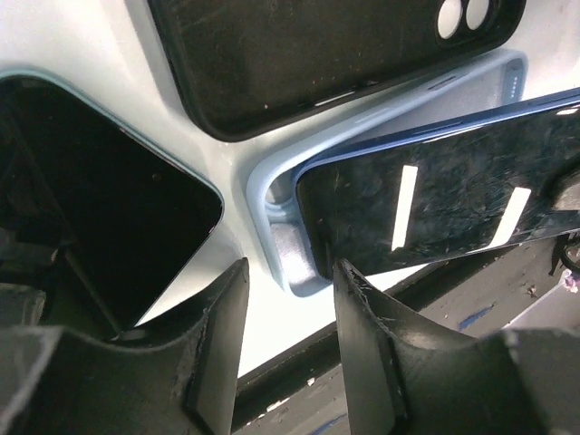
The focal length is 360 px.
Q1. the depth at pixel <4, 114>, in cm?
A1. About 8.1 cm from the camera.

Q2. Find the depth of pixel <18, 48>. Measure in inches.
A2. Somewhere near 3.3 in.

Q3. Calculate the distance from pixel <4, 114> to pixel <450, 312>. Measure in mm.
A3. The distance is about 300 mm.

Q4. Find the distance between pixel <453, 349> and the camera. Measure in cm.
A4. Maybe 4.3 cm.

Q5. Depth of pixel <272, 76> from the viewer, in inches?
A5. I'd estimate 4.5 in.

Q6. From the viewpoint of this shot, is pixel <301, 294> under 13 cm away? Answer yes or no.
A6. No.

